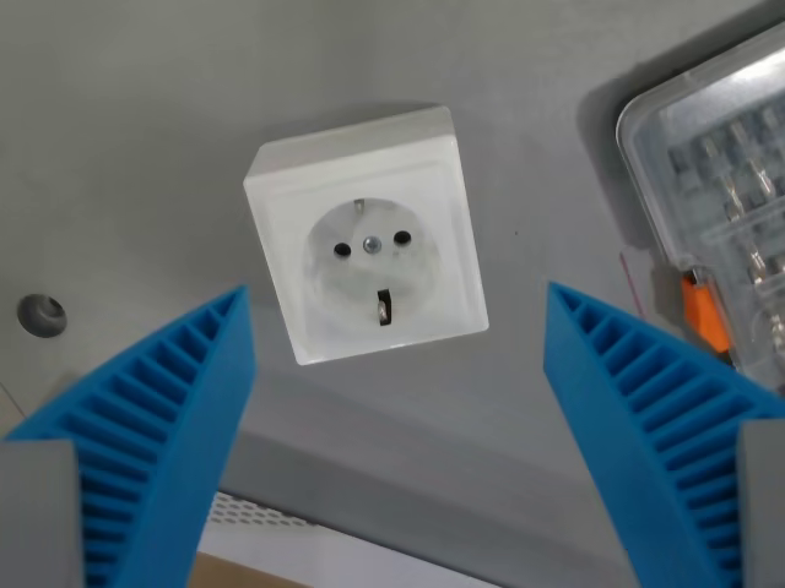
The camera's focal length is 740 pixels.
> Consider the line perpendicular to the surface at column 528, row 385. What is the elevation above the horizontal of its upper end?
approximately 90 degrees
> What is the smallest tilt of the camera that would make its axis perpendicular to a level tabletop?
approximately 24 degrees
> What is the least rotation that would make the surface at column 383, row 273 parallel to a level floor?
approximately 15 degrees
